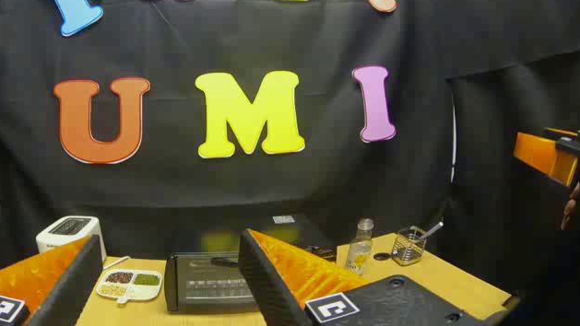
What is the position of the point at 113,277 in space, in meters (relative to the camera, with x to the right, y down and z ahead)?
(-0.378, 0.339, 0.573)

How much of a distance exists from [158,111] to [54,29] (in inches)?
18.78

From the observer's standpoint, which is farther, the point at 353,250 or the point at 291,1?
the point at 291,1

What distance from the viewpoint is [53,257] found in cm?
9.3

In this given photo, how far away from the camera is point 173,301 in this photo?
48.6 centimetres

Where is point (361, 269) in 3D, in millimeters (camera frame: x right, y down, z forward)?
(190, 282, 647)

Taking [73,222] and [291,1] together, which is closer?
[73,222]

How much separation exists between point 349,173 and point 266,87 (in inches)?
15.74

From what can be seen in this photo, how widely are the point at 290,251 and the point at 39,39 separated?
3.251 ft

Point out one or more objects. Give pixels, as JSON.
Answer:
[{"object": "oven", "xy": [208, 281]}]

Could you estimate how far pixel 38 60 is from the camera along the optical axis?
1.930 feet

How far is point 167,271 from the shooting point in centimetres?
46.6

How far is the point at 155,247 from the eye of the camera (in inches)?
30.87

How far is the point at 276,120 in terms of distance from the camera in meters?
0.853

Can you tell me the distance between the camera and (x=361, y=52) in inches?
37.05

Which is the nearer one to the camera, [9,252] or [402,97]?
[9,252]

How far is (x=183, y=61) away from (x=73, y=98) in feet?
1.166

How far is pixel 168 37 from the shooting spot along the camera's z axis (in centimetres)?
73.6
